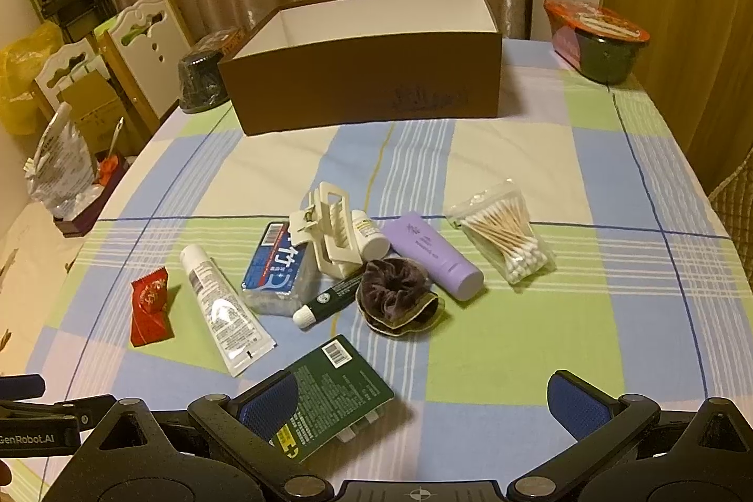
In image pixels, stepping by dx = x of the purple tube seen at (413, 239) minus x of the white tube seen at (241, 338) moves you which way, right or left?
Right

When pixel columns are numbered from the left, which object has the smaller column index, the white tube seen at (241, 338) or the purple tube seen at (413, 239)?
The white tube

Is a leftward sweep from the image centre the one that risks meeting the red packet seen at (150, 322)?
Yes

